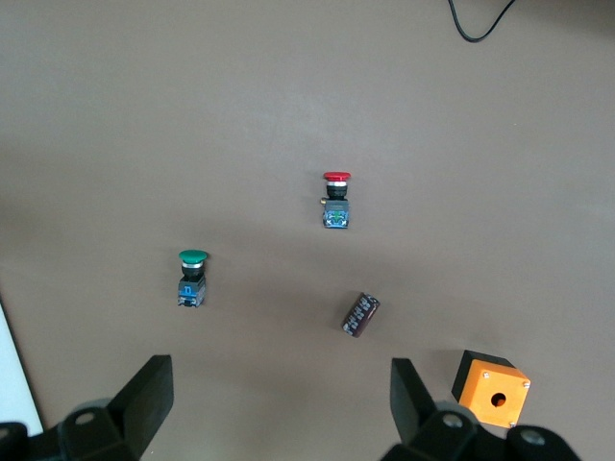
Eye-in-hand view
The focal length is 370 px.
### How long would a straight line from pixel (205, 22) to pixel (189, 388) be?
A: 152 millimetres
B: 552 millimetres
C: 1050 millimetres
D: 290 millimetres
B: 552 millimetres

### Distance from pixel (333, 438) to pixel (309, 131)?
A: 324 millimetres
B: 489 millimetres
B: 489 millimetres

### how far is it pixel (178, 48) to pixel (471, 357)
A: 623 millimetres
B: 1290 millimetres
C: 145 millimetres
D: 301 millimetres
A: 623 millimetres

### What's the range from the camera to pixel (352, 327)?
A: 788 millimetres
B: 549 millimetres
C: 382 millimetres
D: 266 millimetres
B: 549 millimetres

